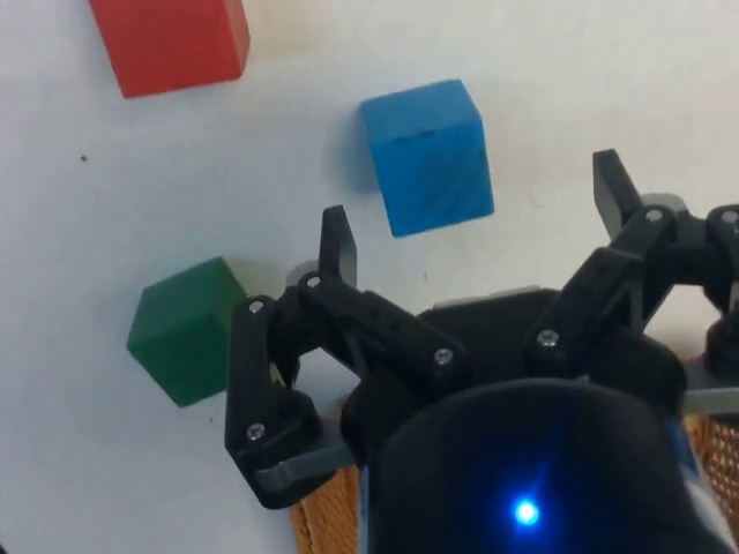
Q: If this photo were rotated 90 degrees counterclockwise, would the blue block near [424, 132] end up below or above the green block near [178, 337]?
a) above
b) below
A: a) above
Q: Suppose the blue block near [424, 132] is dragged straight away from the green block near [178, 337]. Which way does it move in the camera's view, left or right?
a) left
b) right
A: b) right
Q: Cutting away the image from the top down, is the green block near [178, 337] gone before the blue block near [424, 132]?
a) no
b) yes
A: a) no
